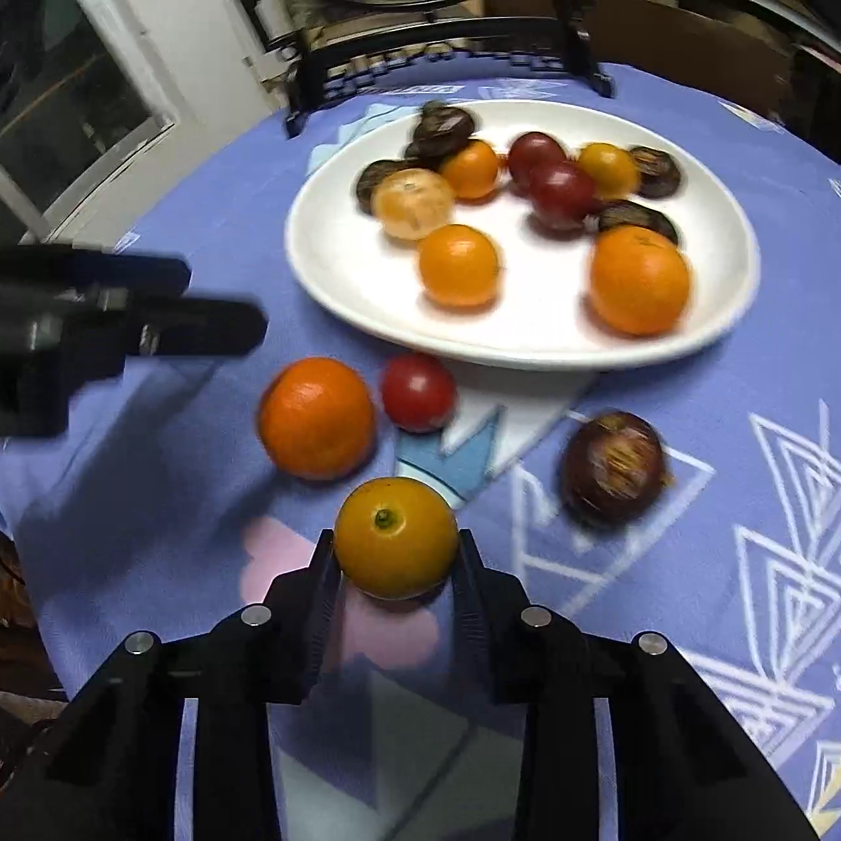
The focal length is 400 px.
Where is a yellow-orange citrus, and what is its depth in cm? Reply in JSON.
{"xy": [395, 536], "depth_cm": 9.8}
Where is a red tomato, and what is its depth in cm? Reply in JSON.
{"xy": [418, 391], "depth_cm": 13.8}
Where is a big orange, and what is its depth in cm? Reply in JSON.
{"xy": [317, 416], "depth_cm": 12.6}
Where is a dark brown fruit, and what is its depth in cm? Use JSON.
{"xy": [616, 469], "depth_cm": 11.2}
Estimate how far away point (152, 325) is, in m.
0.076
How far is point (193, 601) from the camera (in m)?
0.146
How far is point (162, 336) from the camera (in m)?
0.080
